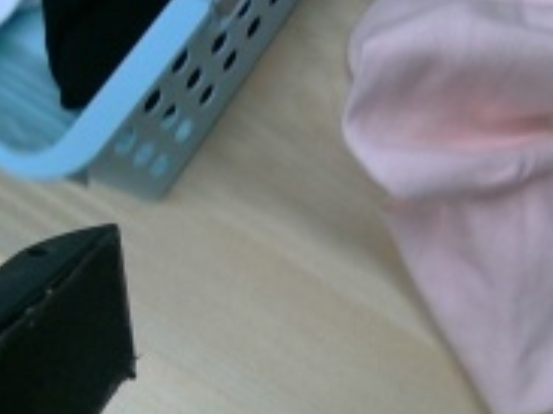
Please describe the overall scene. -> A light wood-grain surface holds a blue plastic basket with perforated sides at the upper left, which contains a black item. A crumpled pale pink fabric item lies along the right side. A dark object, possibly part of the gripper, extends into view at the lower left.
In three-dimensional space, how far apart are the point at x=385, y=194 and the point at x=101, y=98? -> around 0.109 m
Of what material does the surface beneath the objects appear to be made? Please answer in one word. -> Wood
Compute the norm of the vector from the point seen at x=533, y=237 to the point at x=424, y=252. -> around 0.040 m
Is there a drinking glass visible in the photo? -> No, there is not.
